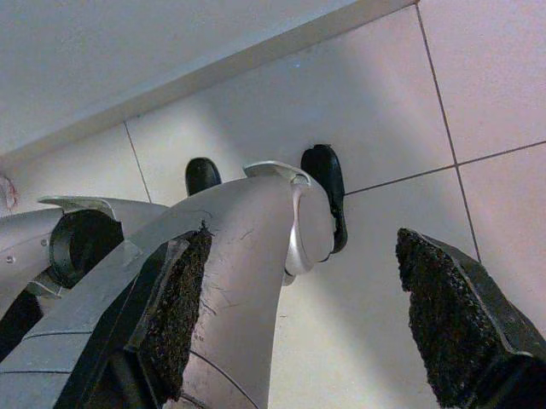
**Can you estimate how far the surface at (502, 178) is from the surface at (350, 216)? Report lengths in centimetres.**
26.2 cm

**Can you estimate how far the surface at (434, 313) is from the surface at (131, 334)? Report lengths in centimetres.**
7.3 cm

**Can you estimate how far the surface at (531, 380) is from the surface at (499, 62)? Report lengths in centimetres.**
63.9 cm

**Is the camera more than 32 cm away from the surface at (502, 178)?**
Yes

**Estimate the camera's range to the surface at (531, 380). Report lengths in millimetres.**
66 mm

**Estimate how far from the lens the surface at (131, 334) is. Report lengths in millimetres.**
69 mm

